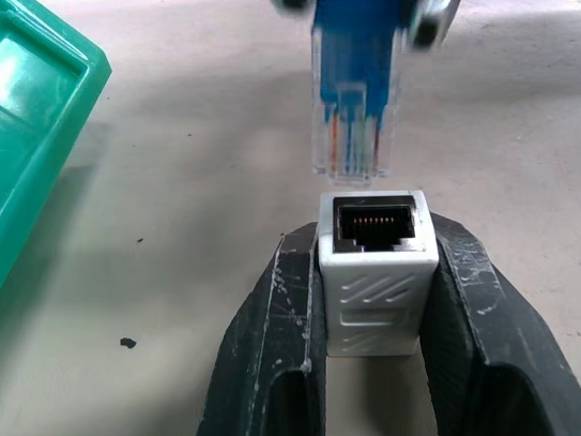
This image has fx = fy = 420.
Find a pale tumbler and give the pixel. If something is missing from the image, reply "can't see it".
can't see it
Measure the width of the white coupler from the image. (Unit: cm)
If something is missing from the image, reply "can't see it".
2.0
